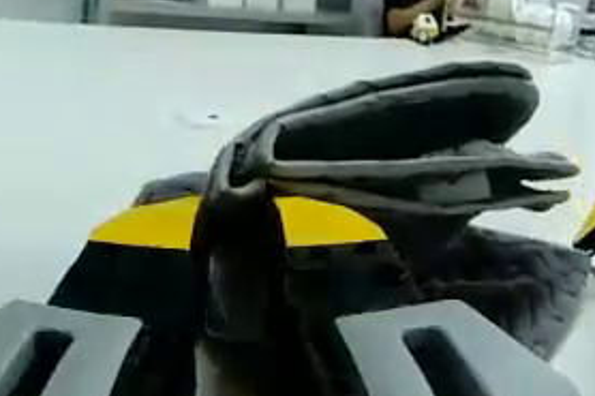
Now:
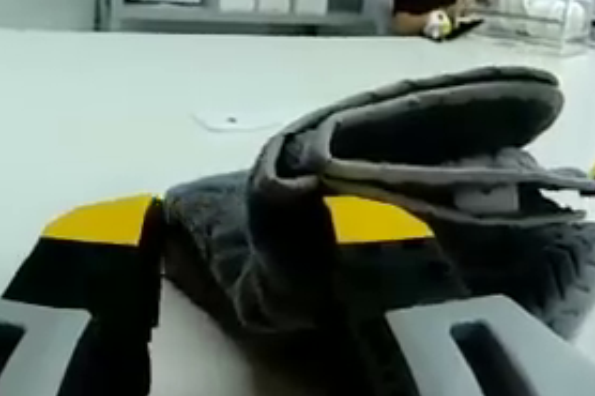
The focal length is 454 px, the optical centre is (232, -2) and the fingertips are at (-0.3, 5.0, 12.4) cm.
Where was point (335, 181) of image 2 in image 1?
[282, 181]
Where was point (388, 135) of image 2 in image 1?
[341, 136]
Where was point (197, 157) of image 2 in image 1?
[177, 153]
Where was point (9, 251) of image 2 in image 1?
[12, 246]
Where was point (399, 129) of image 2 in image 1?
[353, 129]
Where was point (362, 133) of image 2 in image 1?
[311, 135]
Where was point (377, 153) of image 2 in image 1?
[329, 152]
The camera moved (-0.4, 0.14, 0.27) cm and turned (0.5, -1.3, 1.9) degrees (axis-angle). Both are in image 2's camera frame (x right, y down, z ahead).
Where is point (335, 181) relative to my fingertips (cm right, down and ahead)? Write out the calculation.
Same point in image 1: (282, 181)
Lens distortion: too large to triangulate
Depth by eye ~ 12.1 cm
Right of the camera ~ 3.0 cm
Down from the camera ~ 5.3 cm
Offset = (right, down, depth) - fingertips = (3.0, 5.3, 12.1) - (-0.3, 5.0, 12.4) = (3.3, 0.3, -0.3) cm
Is that point where the fingertips would close? maybe
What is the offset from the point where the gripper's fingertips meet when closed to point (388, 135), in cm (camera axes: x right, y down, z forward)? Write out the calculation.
Same point in image 1: (341, 136)
Lens distortion: too large to triangulate
Depth by eye ~ 14.2 cm
Right of the camera ~ 5.3 cm
Down from the camera ~ 4.6 cm
Offset = (right, down, depth) - fingertips = (5.3, 4.6, 14.2) - (-0.3, 5.0, 12.4) = (5.6, -0.4, 1.8) cm
Is that point where the fingertips would close? no
